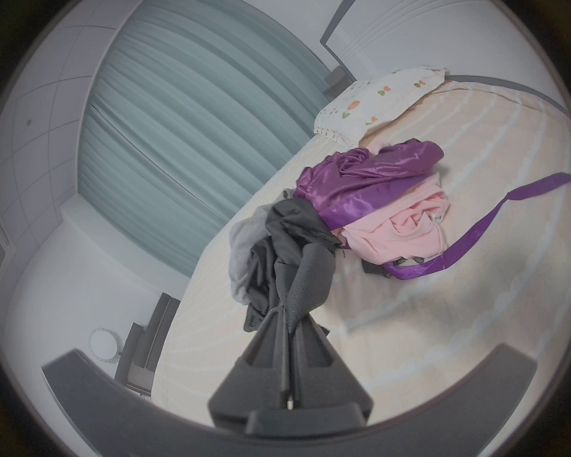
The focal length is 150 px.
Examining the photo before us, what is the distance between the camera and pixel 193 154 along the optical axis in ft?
4.067

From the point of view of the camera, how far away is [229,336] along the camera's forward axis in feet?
1.106

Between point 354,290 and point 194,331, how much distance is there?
0.671 meters

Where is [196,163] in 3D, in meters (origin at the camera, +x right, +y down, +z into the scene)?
(-0.855, -0.632, 1.292)

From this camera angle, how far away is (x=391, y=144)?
0.303 meters

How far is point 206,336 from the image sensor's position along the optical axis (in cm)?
42.1

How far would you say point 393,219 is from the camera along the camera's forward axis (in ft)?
0.566

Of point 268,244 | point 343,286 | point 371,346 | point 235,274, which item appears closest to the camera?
point 371,346

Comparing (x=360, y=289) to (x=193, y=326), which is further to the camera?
(x=193, y=326)

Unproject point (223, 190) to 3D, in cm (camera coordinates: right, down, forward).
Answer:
(-62.6, -39.1, 147.7)

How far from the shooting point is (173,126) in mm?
1058

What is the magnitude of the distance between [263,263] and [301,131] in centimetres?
126.9

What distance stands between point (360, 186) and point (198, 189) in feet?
5.416

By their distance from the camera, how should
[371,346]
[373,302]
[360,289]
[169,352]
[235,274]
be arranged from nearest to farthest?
[371,346]
[373,302]
[360,289]
[235,274]
[169,352]

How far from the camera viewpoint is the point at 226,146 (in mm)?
1221

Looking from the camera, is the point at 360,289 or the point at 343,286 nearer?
the point at 360,289

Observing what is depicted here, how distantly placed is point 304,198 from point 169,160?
5.443 feet

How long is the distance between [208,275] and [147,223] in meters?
1.750

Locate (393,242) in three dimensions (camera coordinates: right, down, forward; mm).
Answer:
(134, 17, 167)

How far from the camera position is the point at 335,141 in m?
0.578

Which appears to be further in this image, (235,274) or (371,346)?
(235,274)

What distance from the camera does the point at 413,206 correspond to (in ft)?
0.520

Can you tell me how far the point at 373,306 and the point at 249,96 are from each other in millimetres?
1473
